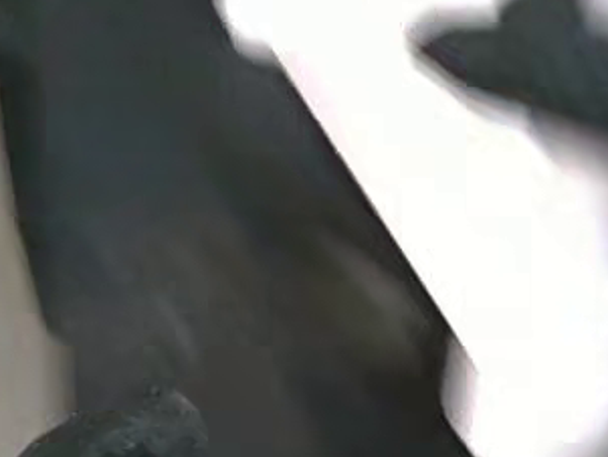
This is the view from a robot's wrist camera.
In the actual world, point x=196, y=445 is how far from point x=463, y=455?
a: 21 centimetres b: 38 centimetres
a

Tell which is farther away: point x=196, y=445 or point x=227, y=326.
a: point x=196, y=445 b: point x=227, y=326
b

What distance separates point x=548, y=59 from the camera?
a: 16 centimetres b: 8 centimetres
a

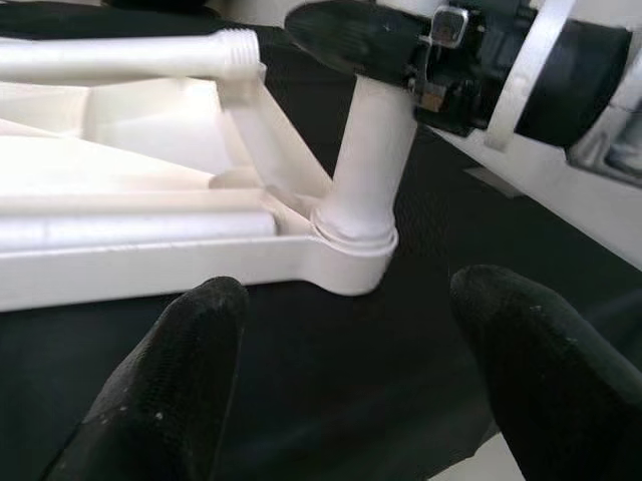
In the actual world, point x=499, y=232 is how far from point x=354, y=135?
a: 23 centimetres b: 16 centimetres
a

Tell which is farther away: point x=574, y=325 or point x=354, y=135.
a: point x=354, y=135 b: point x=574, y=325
a

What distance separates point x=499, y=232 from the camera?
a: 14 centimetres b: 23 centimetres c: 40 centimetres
c

